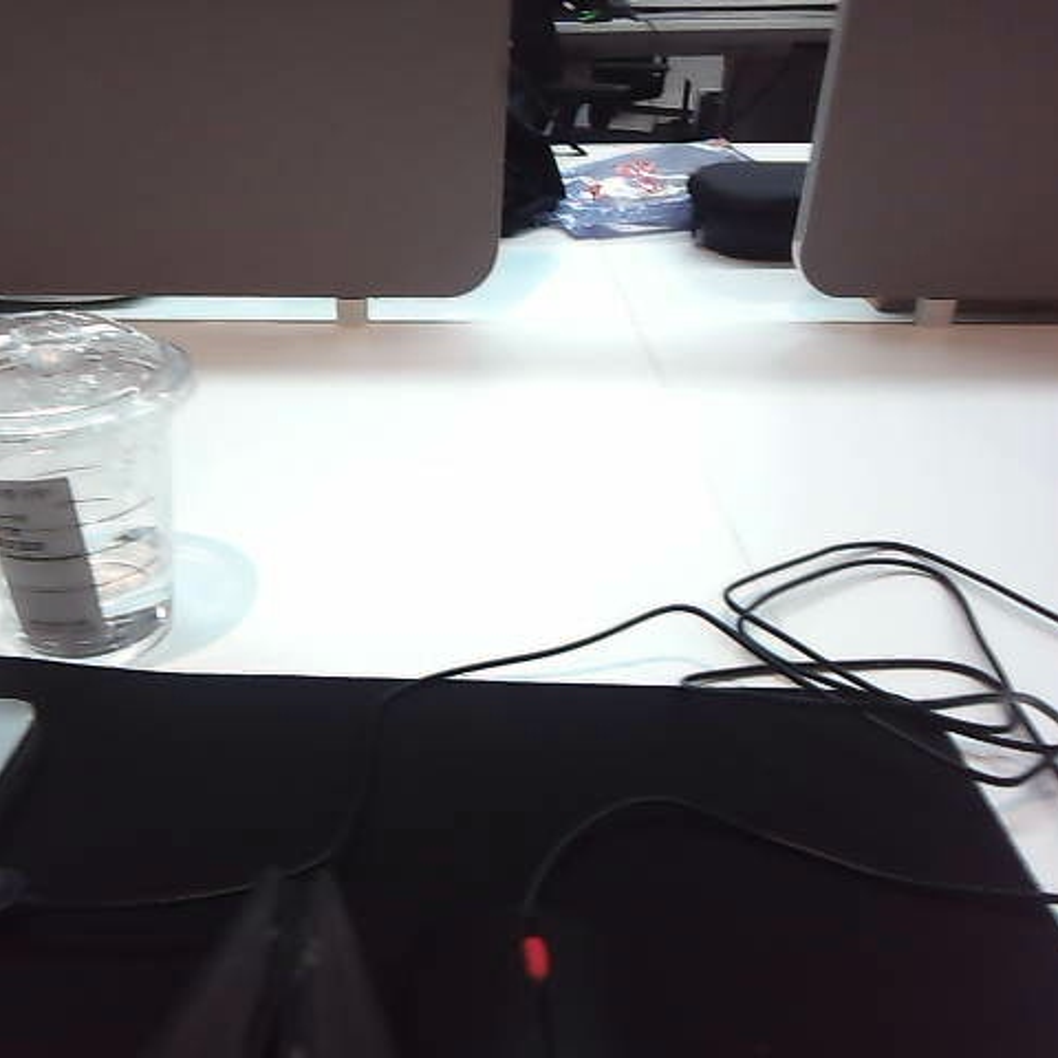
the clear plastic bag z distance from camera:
98.1 centimeters
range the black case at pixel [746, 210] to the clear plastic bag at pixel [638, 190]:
17.3 centimeters
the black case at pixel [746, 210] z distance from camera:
83.0 centimeters
